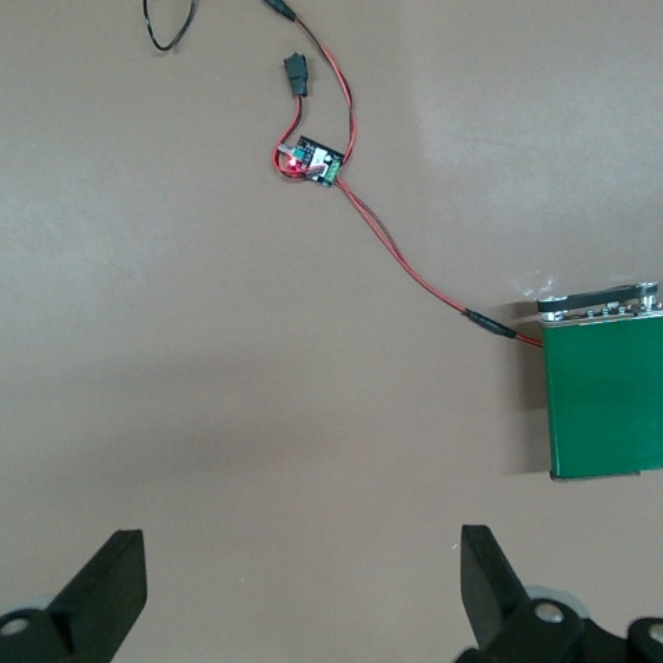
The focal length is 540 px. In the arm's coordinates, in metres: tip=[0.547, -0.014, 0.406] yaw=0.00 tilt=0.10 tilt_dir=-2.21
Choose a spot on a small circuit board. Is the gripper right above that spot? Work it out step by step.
Small circuit board: pixel (312, 158)
Going straight down, the gripper lands at: (354, 329)
Offset right in the picture ≈ -0.038 m
Offset up in the picture ≈ 0.177 m
Picture right, in the arm's axes = (cos(yaw), sin(yaw)) = (cos(0.00), sin(0.00)) = (1.000, 0.000)
Picture up, in the arm's axes = (-sin(yaw), cos(yaw)) = (0.000, 1.000)
Move = offset right × picture right + offset up × picture up = -0.038 × (1.000, 0.000) + 0.177 × (0.000, 1.000) = (-0.038, 0.177) m
Goal = tip + move = (0.547, -0.014) + (-0.038, 0.177) = (0.509, 0.163) m
Length of the move = √((-0.038)² + 0.177²) = 0.181 m
Lined up (within 0.02 m)? 0.181 ≥ 0.02, so no
